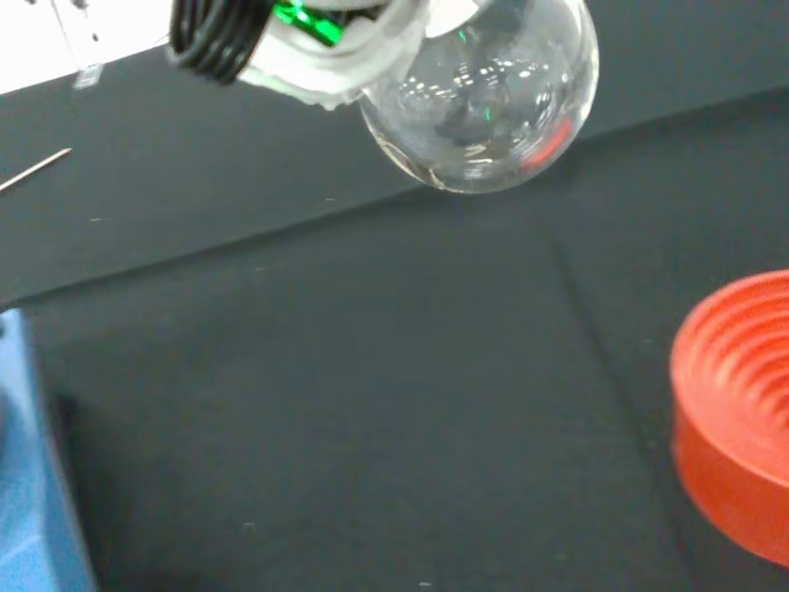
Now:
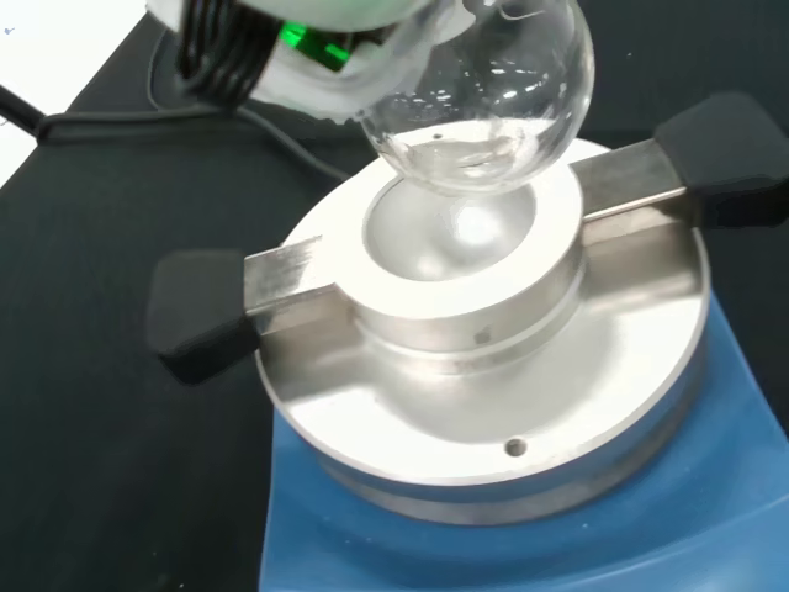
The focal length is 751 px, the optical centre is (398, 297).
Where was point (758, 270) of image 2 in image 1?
[155, 374]
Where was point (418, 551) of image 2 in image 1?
out of view
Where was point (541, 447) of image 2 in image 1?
out of view
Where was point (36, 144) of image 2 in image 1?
out of view
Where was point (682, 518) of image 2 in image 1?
out of view
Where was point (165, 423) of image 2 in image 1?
out of view
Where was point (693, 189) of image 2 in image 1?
out of view
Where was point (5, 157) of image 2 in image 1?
out of view
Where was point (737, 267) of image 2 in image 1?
[141, 375]
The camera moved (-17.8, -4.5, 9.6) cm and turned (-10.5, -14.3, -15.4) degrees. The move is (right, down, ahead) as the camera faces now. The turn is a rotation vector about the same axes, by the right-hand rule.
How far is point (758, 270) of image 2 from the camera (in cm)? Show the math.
Same point in image 1: (155, 374)
Lens distortion: small
Without the rotation = (155, 374) rotated by (10.5, 14.3, 15.4) degrees = (355, 197)
Parallax in x = 355 − 758 = -403 px
Pixels from centre = 355 − 398 = -43 px
Depth = (focal length × move right − pixels from centre × move ahead) / parallax = (751 × (-17.8) − (-43) × 9.6) / (-403) = (-13367.8 − (-412.8)) / (-403) = -12955 / (-403) = 32.1 cm
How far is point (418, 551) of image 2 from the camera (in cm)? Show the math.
Same point in image 1: out of view, so can't triangulate
Estimated depth ≈ 22.1 cm
